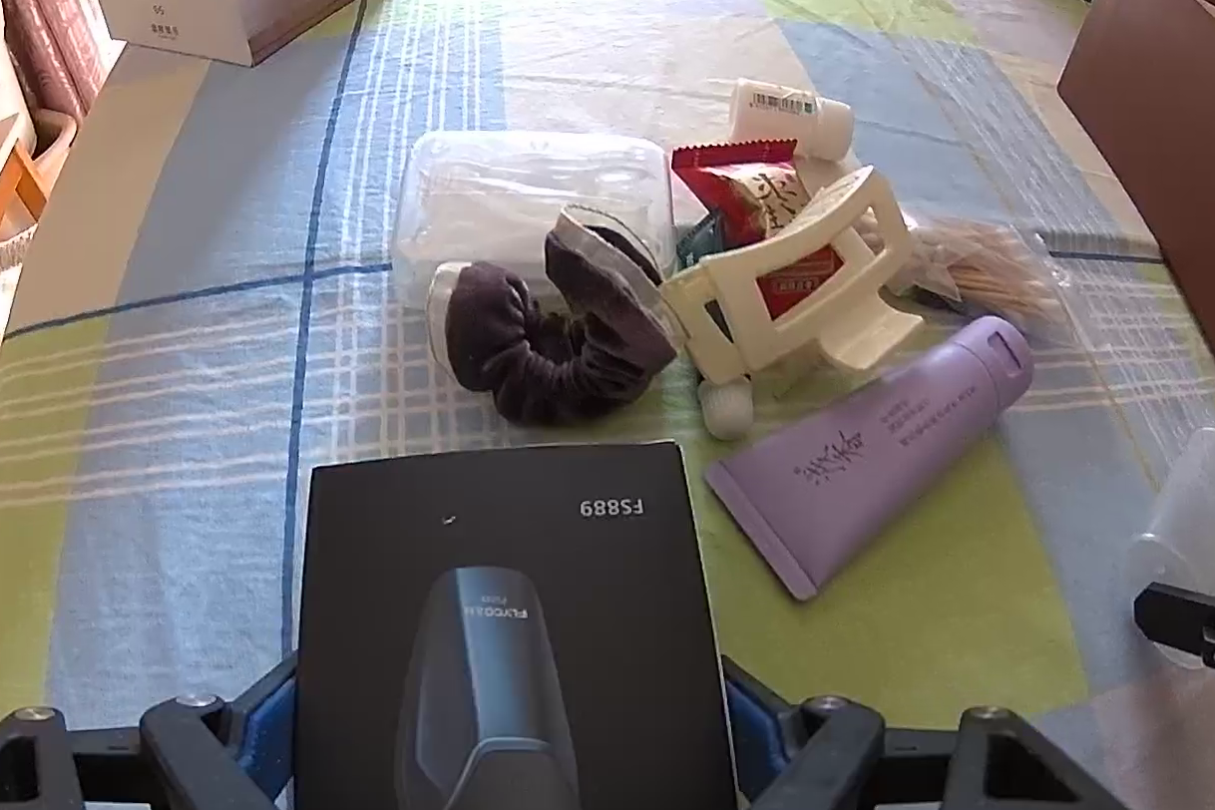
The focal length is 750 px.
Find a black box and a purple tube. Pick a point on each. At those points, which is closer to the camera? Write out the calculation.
Black box: at (580, 608), depth: about 12.7 cm
Purple tube: at (824, 483), depth: about 18.2 cm
Comparison: 12.7 < 18.2
Closer to the camera: black box
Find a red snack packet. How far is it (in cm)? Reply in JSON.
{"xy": [757, 190], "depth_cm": 21.4}
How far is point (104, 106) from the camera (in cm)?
29.6
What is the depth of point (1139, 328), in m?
0.223
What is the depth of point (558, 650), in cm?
12.4
